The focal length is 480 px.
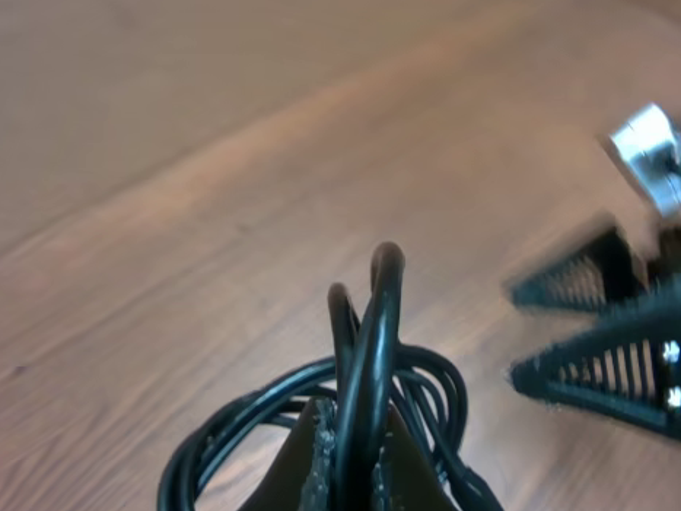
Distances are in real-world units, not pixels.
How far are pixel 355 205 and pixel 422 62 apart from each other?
11.57 inches

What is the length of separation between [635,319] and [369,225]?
380mm

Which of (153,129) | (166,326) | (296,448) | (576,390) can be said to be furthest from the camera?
(153,129)

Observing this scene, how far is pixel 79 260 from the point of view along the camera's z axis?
55.0 centimetres

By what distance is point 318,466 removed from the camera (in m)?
0.07

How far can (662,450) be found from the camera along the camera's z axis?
39.4 cm

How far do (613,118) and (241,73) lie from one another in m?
0.50

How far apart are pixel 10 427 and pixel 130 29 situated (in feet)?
1.39

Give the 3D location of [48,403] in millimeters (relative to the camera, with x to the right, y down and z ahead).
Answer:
(-277, 141, 459)

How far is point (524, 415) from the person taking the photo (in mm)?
419

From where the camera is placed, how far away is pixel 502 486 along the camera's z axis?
0.39m

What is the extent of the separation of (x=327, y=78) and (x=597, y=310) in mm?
531

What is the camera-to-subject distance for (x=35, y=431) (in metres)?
0.45

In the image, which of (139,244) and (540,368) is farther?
(139,244)

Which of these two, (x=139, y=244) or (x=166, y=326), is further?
(x=139, y=244)

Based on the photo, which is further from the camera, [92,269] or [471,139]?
[471,139]

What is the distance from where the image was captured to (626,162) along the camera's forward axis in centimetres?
20.9

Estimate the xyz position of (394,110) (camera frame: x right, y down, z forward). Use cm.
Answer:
(7.6, -20.2, 65.7)

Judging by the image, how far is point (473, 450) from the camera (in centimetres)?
40.6

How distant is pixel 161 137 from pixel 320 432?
59.4cm

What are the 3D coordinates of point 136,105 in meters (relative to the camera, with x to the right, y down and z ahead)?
(-0.239, -0.176, 0.565)

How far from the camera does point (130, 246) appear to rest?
0.56 m

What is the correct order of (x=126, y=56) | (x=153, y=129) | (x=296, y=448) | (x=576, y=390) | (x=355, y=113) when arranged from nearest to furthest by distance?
(x=296, y=448) → (x=576, y=390) → (x=126, y=56) → (x=153, y=129) → (x=355, y=113)
